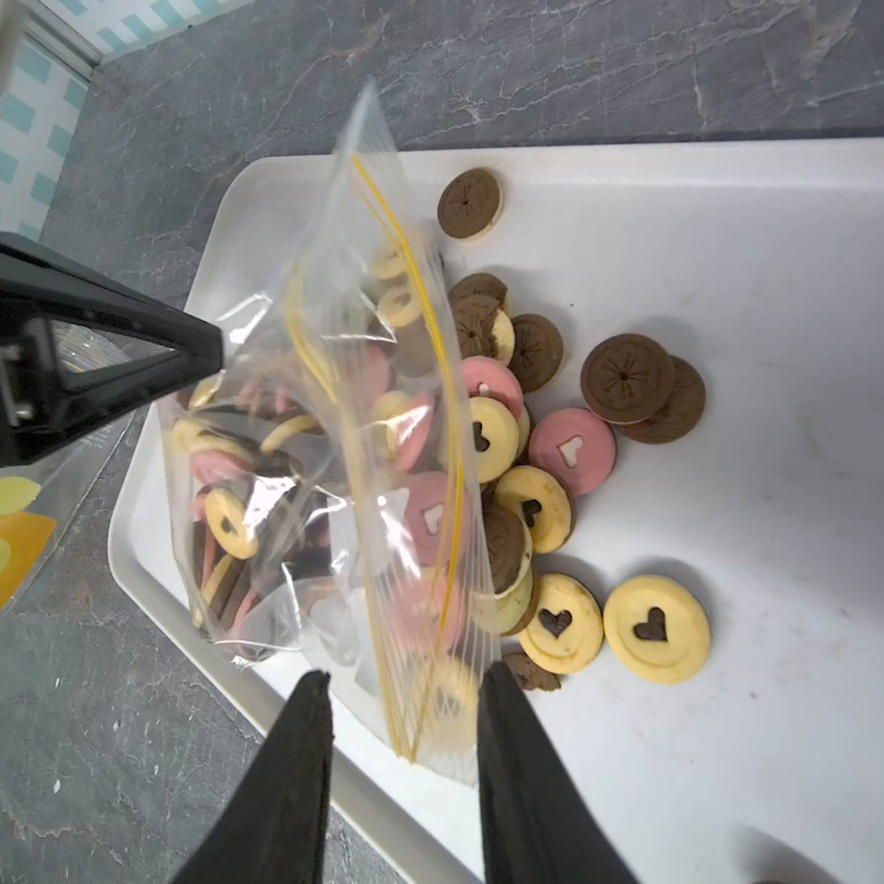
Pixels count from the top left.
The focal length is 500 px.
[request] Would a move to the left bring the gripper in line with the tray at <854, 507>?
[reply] No
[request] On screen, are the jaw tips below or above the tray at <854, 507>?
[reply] Below
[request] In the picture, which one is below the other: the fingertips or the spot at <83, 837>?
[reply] The spot at <83, 837>
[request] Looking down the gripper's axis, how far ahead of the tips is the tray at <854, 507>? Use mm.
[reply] 59 millimetres
